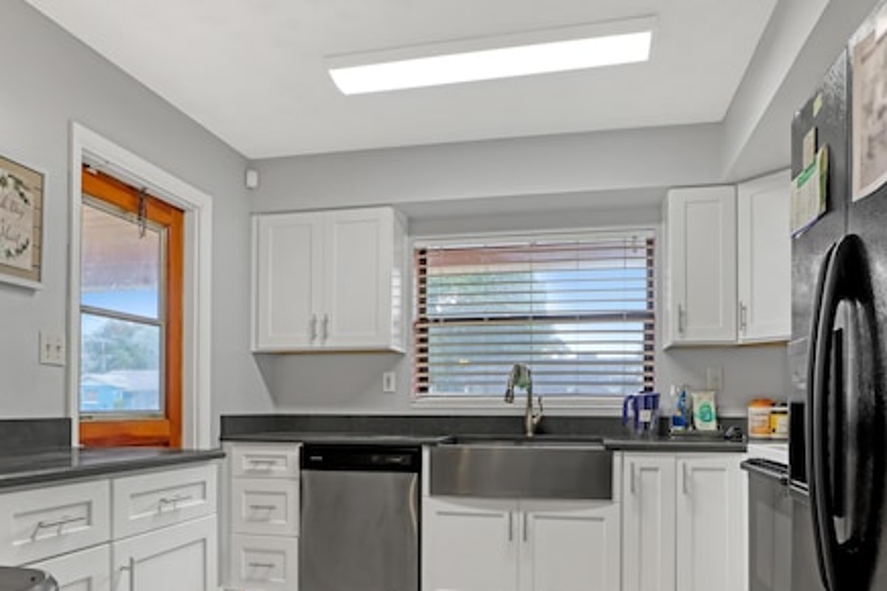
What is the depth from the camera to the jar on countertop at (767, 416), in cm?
363.1
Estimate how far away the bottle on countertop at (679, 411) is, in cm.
392.8
